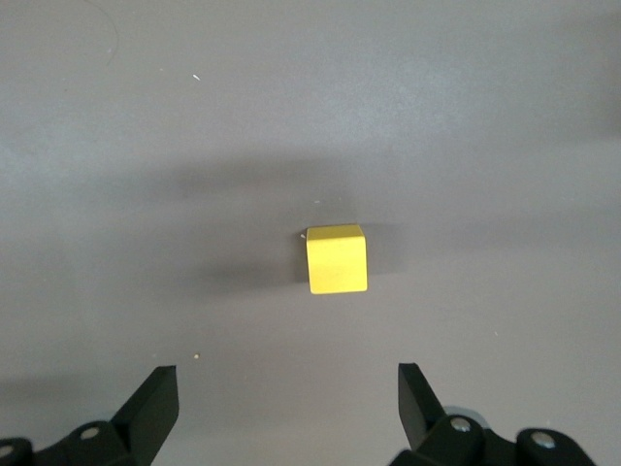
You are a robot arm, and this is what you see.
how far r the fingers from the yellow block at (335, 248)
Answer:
Distance is 172 mm.
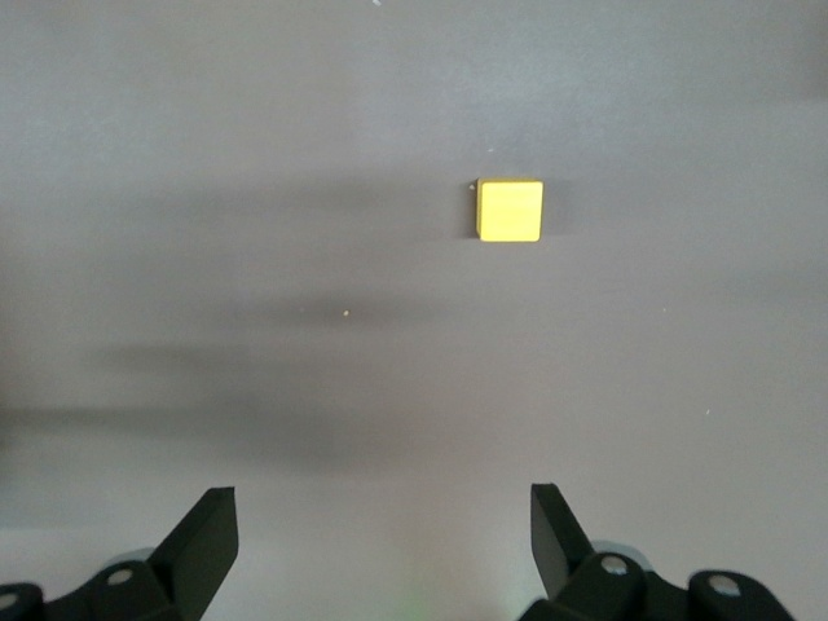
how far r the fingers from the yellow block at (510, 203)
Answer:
Distance is 313 mm.
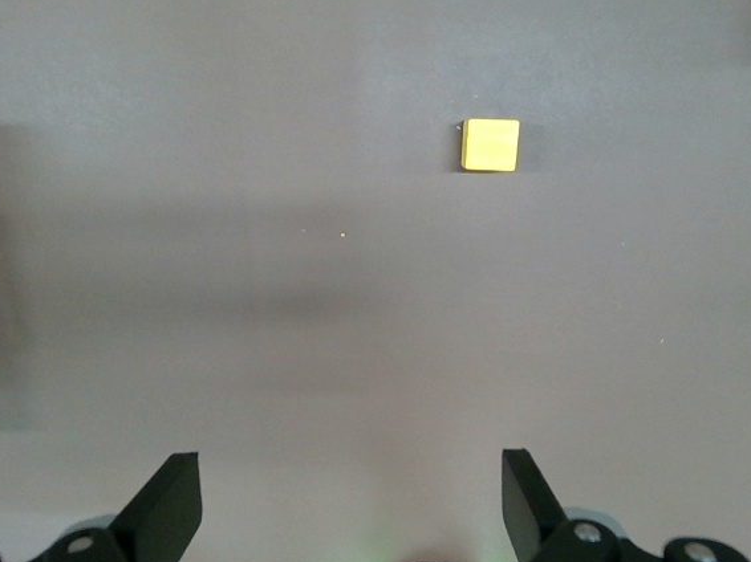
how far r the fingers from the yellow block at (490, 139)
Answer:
Distance is 414 mm.
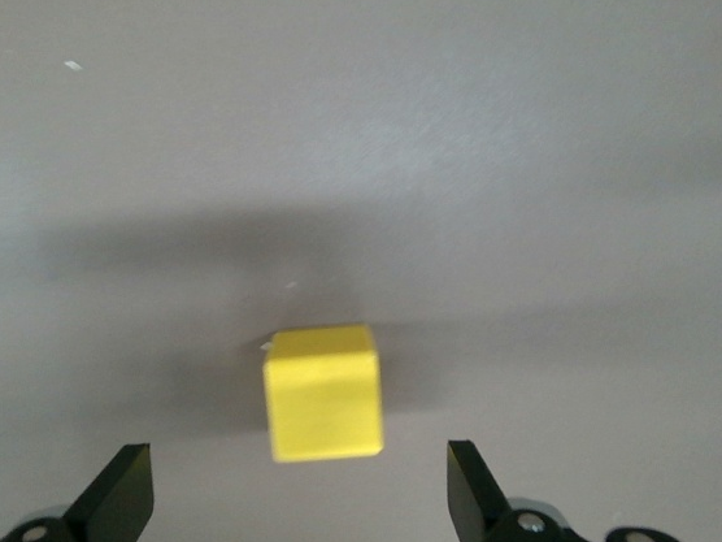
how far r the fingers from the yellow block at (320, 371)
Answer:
Distance is 73 mm.
